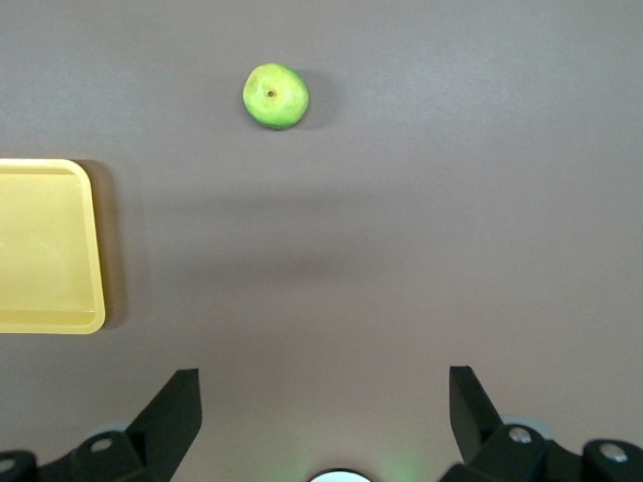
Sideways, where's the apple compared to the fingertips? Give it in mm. 80 mm to the left
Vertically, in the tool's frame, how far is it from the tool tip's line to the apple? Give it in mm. 171 mm up
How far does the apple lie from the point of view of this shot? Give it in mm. about 521 mm
